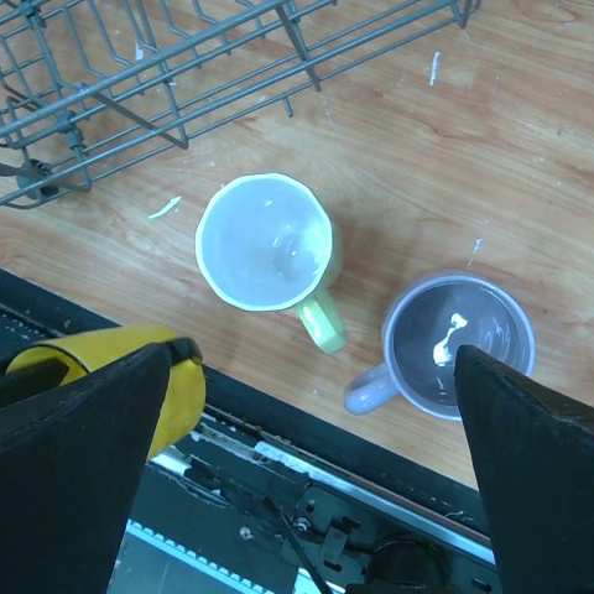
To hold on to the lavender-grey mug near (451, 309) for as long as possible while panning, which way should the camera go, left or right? right
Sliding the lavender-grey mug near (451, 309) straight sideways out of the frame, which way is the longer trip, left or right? left
